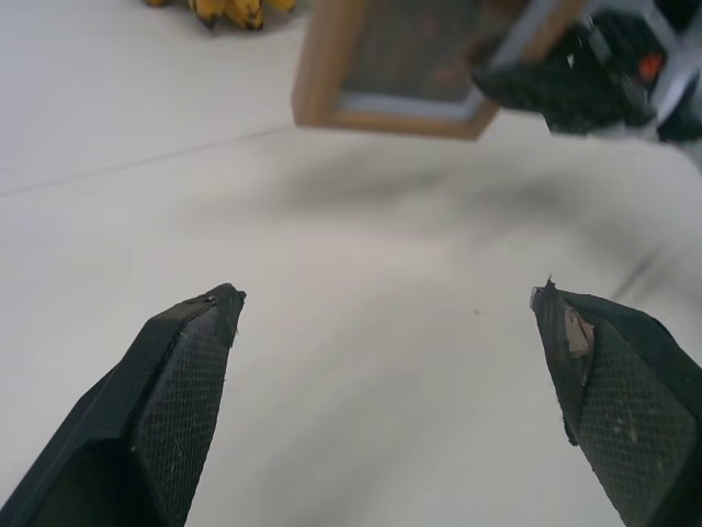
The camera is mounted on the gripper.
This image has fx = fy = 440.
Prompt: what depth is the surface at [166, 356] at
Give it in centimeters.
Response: It's 6.8 cm away.

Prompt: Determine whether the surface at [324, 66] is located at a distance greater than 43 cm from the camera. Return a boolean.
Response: False

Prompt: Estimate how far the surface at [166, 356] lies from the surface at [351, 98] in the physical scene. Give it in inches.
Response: ~7.9 in

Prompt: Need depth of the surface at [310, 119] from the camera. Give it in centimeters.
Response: Depth: 23.8 cm.

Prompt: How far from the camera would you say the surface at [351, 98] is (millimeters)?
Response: Roughly 236 mm from the viewpoint.

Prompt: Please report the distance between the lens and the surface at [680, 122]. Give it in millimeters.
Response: I'd say 232 mm.

